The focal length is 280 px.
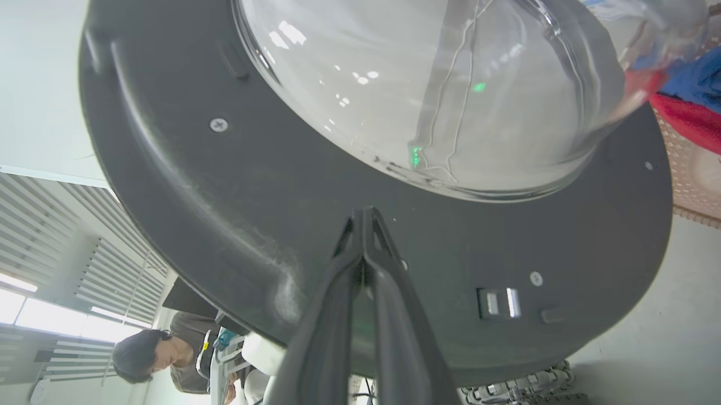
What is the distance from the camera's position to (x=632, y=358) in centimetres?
44.1

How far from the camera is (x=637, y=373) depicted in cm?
42.4

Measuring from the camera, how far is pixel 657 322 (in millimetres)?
427
